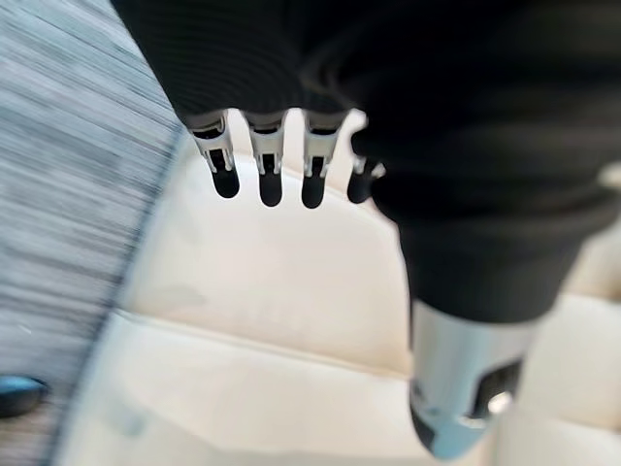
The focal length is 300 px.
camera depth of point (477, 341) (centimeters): 7
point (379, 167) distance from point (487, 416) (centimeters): 7
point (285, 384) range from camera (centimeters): 31
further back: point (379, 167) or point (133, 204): point (133, 204)
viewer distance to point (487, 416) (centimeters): 8
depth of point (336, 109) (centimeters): 9
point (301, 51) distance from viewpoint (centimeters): 6
